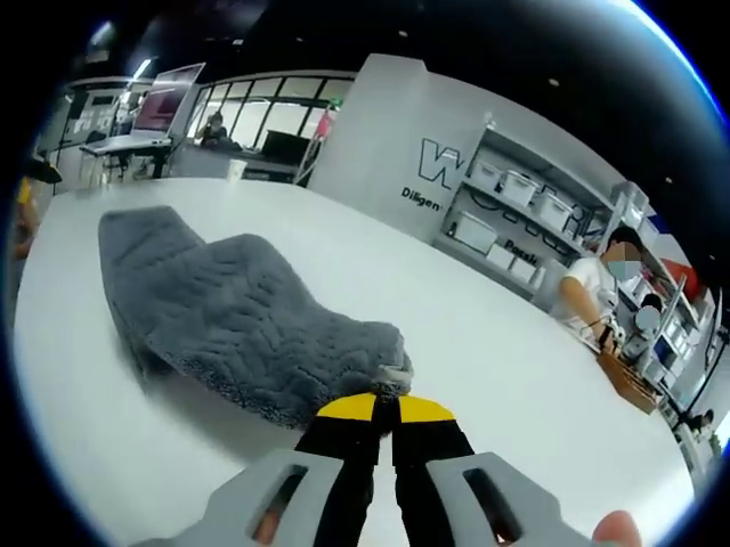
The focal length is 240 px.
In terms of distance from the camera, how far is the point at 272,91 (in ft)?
10.446

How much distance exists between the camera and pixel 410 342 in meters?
0.308

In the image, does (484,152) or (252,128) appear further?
(252,128)

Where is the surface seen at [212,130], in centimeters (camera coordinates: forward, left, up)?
(204.7, 210.5, 195.1)

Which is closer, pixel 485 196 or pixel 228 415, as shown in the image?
pixel 228 415

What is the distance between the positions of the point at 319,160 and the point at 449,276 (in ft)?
8.557

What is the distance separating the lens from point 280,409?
113mm

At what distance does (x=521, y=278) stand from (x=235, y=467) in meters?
2.437

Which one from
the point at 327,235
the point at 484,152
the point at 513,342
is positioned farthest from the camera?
the point at 484,152

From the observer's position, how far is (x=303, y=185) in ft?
9.138

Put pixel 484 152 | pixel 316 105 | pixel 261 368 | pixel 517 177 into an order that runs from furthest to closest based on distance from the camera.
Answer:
pixel 316 105 → pixel 484 152 → pixel 517 177 → pixel 261 368

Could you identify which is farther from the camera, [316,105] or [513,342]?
[316,105]

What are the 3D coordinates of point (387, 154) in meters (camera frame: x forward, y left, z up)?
(2.509, -0.102, 1.499)

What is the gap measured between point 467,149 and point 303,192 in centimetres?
209.6

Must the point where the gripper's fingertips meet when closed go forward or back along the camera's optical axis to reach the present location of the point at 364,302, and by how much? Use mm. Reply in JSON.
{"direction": "forward", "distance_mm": 227}

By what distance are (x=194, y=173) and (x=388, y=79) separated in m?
2.455

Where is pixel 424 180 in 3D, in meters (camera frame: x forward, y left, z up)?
(2.519, -0.525, 1.167)

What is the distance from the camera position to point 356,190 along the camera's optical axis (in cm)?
270.7

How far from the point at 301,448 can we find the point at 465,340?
0.359m

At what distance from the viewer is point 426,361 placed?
0.283m

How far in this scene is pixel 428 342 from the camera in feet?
1.066

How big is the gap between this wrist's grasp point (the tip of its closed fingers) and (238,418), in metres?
0.116

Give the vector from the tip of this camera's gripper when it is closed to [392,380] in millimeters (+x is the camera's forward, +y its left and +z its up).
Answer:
(-11, 4, 6)

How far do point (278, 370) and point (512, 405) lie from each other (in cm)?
29.5

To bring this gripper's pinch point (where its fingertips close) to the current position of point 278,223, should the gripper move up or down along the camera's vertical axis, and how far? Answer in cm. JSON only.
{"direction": "up", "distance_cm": 19.4}

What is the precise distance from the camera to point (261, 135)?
11.484 feet

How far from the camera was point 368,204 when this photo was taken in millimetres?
2751
